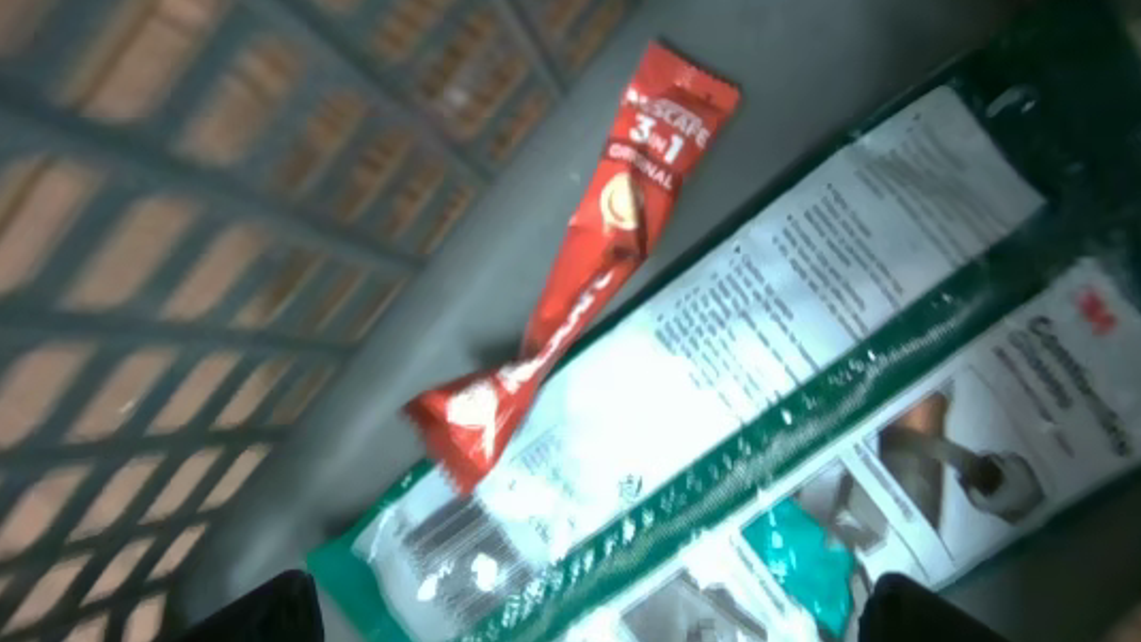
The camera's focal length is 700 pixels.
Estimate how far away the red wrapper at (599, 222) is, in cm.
21.8
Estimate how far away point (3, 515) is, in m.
0.148
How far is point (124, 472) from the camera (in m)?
0.173
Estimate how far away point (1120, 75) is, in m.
0.187
